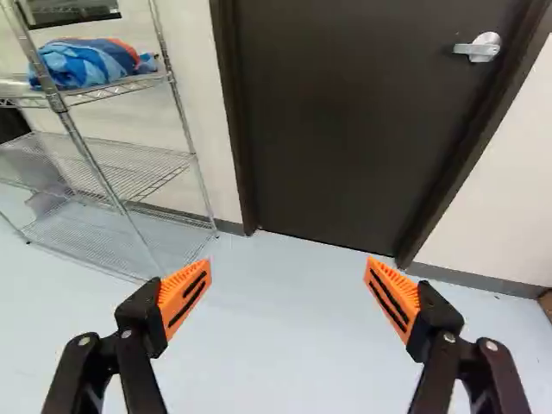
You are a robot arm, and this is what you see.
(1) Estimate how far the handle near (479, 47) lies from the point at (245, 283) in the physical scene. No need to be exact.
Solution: 120 cm
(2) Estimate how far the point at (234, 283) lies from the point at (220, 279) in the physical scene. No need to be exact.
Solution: 8 cm
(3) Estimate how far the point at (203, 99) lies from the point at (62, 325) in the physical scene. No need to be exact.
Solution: 115 cm
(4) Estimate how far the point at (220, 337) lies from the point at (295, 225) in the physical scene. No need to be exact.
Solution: 66 cm
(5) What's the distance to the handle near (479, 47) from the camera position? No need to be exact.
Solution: 54 cm
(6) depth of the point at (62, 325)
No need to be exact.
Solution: 87 cm
